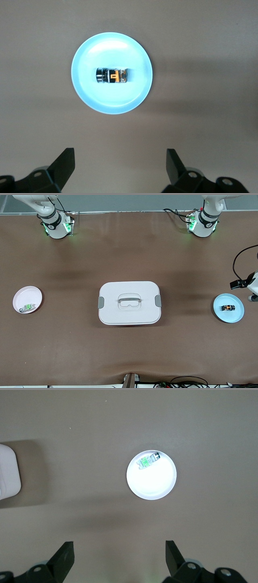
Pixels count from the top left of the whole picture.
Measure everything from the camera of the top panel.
The switch at column 112, row 75 has a depth from the camera of 335 millimetres.
Pixel column 132, row 180 is at a depth of 454 millimetres.
In the real scene, the switch at column 112, row 75 and pixel column 38, row 172 are separated by 251 millimetres, point to point.
The camera sees pixel column 38, row 172 at a depth of 105 millimetres.
The depth of pixel column 24, row 105 is 411 millimetres.
The distance from the camera to pixel column 48, row 52 comes out to 367 millimetres.
The distance from the camera to pixel column 79, row 56 comes out to 350 millimetres.
